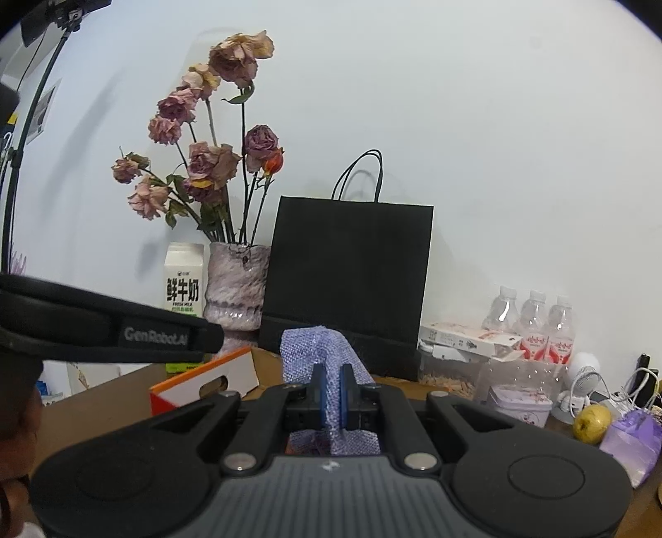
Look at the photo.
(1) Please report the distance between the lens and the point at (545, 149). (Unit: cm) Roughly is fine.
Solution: Roughly 44 cm.
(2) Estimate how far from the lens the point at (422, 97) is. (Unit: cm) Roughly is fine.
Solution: Looks like 49 cm.
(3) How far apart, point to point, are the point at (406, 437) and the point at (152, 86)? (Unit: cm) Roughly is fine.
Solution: Around 106 cm, point to point.
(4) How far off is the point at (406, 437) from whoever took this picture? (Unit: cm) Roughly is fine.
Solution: Close to 6 cm.
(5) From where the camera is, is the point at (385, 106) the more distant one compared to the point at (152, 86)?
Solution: no
